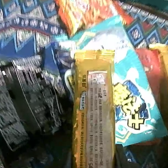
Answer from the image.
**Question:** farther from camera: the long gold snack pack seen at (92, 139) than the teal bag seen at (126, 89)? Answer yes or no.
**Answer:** no

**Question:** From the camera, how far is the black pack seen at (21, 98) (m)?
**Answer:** 0.153m

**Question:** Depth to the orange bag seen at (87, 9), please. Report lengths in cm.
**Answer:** 21.2cm

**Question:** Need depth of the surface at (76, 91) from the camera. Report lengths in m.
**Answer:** 0.136m

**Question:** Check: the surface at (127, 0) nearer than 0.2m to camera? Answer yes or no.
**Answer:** no

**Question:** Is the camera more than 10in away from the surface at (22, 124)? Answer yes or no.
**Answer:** no

